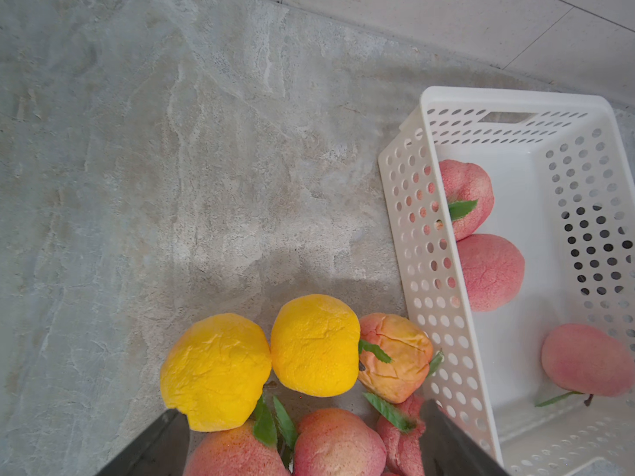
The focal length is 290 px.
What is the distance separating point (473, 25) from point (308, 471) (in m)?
0.477

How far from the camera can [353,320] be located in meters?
0.203

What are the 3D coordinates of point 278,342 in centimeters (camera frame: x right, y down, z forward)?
(-2.7, 6.6, 19.3)

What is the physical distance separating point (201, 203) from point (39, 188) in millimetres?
112

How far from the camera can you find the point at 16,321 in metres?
0.188

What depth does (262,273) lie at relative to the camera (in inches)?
9.85

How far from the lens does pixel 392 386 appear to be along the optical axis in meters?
0.224

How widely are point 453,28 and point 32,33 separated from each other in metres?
0.429

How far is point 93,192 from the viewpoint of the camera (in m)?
0.219

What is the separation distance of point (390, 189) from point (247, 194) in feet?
0.456

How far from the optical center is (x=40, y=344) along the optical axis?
0.623 feet

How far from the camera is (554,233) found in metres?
0.370

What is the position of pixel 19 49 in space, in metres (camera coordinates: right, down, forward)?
(-0.229, -0.135, 0.221)

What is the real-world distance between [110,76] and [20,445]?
10.25 inches

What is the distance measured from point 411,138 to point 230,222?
0.557ft

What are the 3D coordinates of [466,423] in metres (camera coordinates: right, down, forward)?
(0.116, 0.136, 0.225)

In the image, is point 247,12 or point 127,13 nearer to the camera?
point 127,13

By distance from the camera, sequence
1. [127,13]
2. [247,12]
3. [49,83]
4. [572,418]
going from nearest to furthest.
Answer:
[49,83]
[127,13]
[247,12]
[572,418]

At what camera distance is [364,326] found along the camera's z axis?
231mm

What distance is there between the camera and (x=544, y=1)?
36.3 centimetres

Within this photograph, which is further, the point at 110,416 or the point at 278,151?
the point at 278,151

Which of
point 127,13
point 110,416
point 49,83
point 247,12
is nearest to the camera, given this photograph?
point 110,416

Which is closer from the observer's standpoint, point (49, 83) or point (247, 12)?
point (49, 83)
